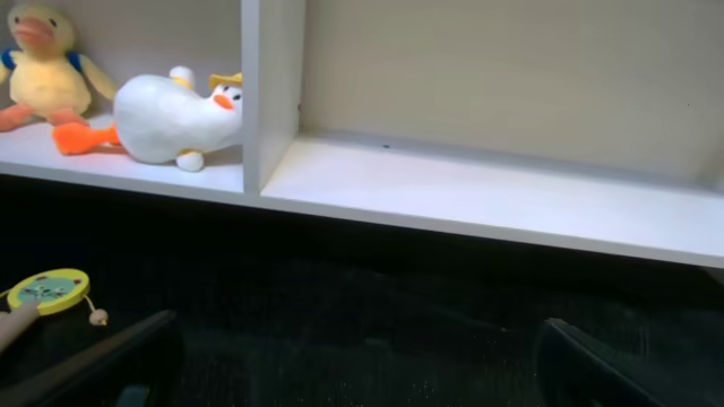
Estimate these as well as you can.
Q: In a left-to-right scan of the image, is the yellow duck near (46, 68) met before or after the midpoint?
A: Before
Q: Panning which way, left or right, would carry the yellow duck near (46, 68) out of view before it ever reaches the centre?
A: Right
